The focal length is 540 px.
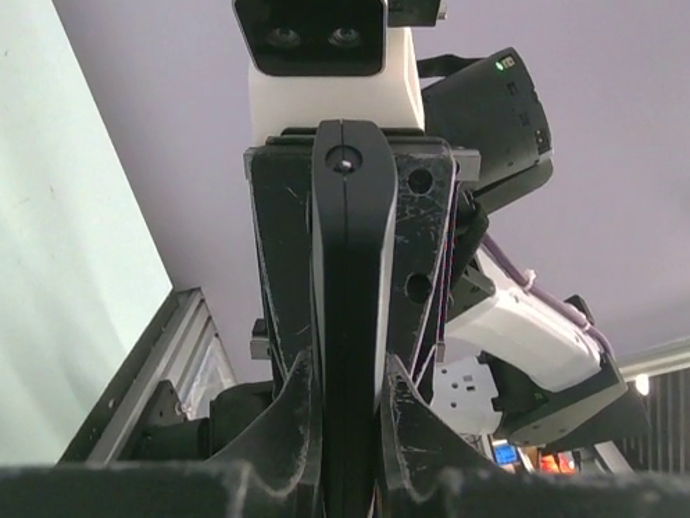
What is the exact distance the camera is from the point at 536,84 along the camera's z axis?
67.9 centimetres

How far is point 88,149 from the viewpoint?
1.893 feet

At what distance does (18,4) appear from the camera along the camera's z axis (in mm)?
519

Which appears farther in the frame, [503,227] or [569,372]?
[503,227]

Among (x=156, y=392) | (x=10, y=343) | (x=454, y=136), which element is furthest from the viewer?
(x=156, y=392)

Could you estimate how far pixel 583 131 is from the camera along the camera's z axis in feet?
2.322

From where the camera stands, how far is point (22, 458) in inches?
14.65

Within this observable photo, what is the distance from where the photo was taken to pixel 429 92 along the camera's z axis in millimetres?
248

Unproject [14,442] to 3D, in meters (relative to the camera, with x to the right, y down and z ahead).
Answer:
(-0.226, 0.125, 0.369)

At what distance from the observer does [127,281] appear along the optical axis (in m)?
0.590

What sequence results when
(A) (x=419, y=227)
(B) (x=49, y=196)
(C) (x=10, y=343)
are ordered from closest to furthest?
1. (A) (x=419, y=227)
2. (C) (x=10, y=343)
3. (B) (x=49, y=196)

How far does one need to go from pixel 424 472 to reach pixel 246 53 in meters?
0.672

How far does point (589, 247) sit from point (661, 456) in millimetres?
3888

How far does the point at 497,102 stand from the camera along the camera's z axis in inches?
9.30

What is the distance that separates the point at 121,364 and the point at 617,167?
2.173ft

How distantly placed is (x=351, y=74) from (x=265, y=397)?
370mm

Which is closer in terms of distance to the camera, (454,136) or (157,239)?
(454,136)

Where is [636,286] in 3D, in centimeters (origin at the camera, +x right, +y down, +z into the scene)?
(44.2, 4.2, 80.3)

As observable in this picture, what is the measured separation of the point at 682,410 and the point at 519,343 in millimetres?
3828

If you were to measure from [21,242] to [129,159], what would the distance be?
0.303m

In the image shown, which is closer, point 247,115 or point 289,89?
point 289,89

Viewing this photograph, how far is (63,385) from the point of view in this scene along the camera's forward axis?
43.5 centimetres

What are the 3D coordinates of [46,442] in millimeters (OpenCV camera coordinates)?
(-221, 136, 400)
